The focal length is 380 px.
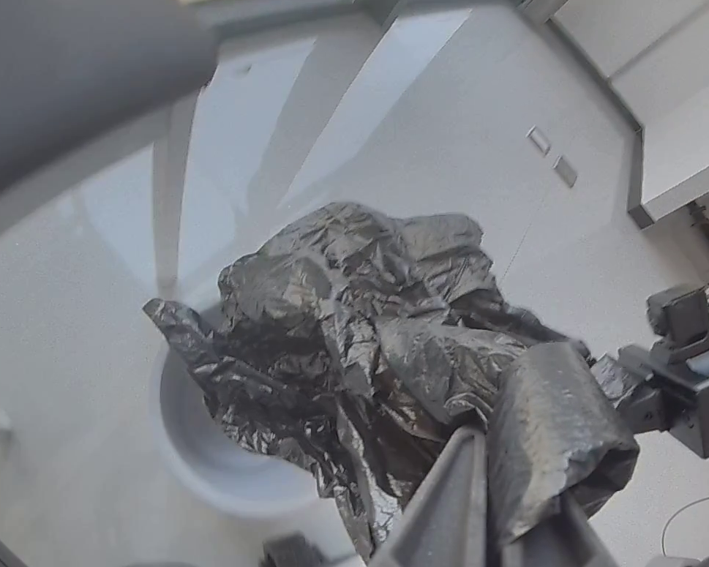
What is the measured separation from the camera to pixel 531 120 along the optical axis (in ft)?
4.326

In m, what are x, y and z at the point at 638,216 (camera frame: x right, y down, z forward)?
(1.315, -0.291, 1.416)

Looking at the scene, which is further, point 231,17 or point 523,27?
point 523,27

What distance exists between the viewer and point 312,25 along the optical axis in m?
0.948

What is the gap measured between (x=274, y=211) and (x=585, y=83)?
89.57 inches

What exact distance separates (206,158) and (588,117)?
6.356 ft

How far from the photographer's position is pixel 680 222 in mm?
1824

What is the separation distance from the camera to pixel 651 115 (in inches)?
73.43

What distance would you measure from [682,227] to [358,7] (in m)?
2.348

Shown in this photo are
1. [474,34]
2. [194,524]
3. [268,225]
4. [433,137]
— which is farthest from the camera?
[474,34]

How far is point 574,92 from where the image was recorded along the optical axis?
5.661 feet

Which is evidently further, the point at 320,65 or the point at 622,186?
the point at 622,186

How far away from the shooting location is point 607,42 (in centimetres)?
179.4

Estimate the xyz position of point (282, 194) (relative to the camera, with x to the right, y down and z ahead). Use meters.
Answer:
(-0.144, -0.167, 0.738)

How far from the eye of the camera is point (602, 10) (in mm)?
1686

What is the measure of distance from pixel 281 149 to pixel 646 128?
2.534m

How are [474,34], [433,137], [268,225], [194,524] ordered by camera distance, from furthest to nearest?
[474,34] → [433,137] → [268,225] → [194,524]

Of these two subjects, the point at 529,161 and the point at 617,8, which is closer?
the point at 529,161

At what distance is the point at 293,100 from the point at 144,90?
68.4 cm

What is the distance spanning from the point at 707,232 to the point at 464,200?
7.730 feet

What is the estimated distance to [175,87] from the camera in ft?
0.737

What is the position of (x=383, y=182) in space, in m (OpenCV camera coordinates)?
(0.059, -0.230, 0.854)

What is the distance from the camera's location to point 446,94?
3.650 feet
